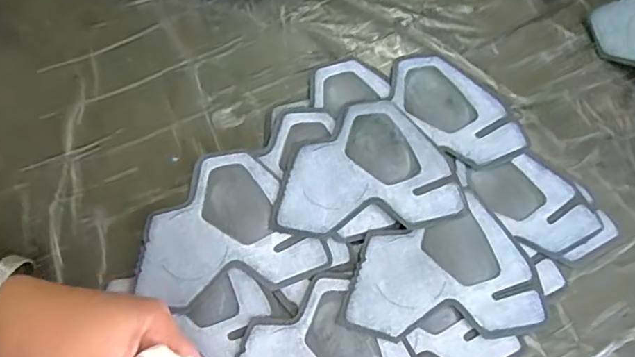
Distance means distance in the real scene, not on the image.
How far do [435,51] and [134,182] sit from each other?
24.5 cm

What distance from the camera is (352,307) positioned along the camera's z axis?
329 millimetres

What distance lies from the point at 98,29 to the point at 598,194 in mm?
389

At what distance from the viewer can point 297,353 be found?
32.2cm

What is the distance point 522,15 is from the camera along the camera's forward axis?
0.416 meters

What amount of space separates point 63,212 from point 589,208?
14.28 inches

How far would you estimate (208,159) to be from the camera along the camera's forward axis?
0.354 metres

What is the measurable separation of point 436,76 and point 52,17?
0.985 feet

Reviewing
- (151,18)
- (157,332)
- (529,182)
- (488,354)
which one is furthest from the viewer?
(151,18)

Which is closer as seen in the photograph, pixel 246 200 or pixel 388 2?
pixel 246 200

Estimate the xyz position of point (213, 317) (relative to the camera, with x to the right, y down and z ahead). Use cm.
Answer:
(-6.7, 9.0, 32.9)

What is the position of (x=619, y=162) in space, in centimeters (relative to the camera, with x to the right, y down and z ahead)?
(21.6, -1.2, 37.3)

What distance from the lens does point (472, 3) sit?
418 millimetres

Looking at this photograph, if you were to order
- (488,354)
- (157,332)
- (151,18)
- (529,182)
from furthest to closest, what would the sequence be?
1. (151,18)
2. (529,182)
3. (488,354)
4. (157,332)

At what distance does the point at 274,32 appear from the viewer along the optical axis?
0.405 metres

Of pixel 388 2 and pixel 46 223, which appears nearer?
pixel 46 223

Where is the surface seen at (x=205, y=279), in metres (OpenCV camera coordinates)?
(-0.073, 0.066, 0.333)

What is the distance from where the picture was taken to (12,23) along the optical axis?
0.395 meters

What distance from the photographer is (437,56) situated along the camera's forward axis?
15.63 inches

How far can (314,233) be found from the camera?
342 millimetres

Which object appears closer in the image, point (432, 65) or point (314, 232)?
point (314, 232)

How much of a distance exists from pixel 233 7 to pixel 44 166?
0.614ft

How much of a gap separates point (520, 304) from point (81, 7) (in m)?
0.389
